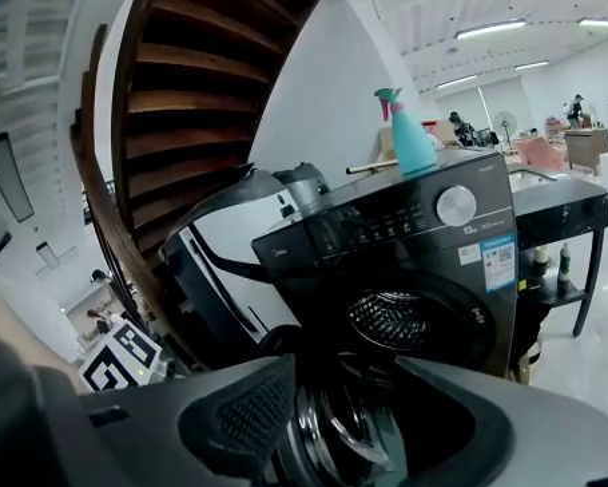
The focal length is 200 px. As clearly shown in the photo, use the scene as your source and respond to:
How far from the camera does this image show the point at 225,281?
2.796 feet

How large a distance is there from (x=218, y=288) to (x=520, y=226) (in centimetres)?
125.5

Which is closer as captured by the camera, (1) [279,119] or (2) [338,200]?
(2) [338,200]

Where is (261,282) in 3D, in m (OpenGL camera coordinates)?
(-0.176, -0.158, -0.813)

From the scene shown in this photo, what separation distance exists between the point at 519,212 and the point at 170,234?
1474 millimetres

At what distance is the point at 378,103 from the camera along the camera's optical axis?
1.399 m

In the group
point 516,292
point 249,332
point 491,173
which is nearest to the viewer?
point 491,173

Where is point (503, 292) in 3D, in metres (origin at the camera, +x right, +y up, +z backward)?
(0.391, -0.091, -0.276)

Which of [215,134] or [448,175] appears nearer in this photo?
[448,175]

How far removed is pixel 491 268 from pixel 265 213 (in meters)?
0.770

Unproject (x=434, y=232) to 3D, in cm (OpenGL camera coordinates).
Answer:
(22.5, 2.3, -30.4)

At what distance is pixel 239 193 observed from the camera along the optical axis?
31.46 inches

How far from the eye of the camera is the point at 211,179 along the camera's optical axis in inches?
76.24

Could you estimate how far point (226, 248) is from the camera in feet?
2.626

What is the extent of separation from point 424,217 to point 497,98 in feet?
23.523

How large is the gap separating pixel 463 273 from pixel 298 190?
3.796ft

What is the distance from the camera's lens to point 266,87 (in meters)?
1.616

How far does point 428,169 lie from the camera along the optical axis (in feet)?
1.013

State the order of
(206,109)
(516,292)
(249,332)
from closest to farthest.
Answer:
(516,292), (249,332), (206,109)

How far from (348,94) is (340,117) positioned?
0.659 feet

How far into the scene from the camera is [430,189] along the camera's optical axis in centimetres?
28.4

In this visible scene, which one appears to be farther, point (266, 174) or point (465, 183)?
point (266, 174)

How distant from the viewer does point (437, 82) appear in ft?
12.091
